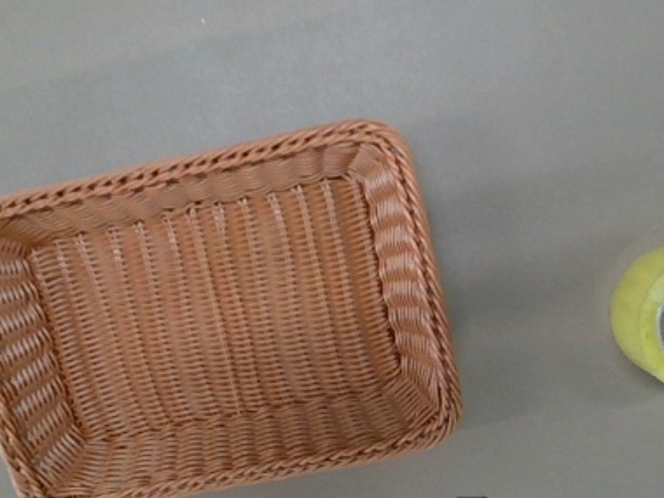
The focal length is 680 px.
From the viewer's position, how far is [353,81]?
527mm

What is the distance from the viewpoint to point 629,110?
1.748 feet

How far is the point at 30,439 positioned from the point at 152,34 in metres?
0.327

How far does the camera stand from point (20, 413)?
0.503 metres

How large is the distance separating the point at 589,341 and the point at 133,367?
368 millimetres

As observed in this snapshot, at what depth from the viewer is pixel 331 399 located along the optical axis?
21.35 inches

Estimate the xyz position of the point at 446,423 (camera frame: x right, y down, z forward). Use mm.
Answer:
(82, 127, 492)

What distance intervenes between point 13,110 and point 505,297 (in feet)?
1.374

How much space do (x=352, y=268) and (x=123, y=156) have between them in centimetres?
20.1

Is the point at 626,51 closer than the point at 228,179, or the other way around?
the point at 228,179

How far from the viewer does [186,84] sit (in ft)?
1.722

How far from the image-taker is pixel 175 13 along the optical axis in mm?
520

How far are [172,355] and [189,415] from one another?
0.051m

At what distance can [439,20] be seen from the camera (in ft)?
1.716

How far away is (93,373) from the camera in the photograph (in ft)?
1.775

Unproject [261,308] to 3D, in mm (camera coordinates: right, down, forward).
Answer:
(-57, 47, 538)

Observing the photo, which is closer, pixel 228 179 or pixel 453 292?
pixel 228 179

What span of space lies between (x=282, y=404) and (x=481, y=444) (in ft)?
0.546

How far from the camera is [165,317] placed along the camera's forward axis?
537mm

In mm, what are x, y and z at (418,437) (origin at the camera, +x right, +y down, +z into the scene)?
(62, 136, 491)
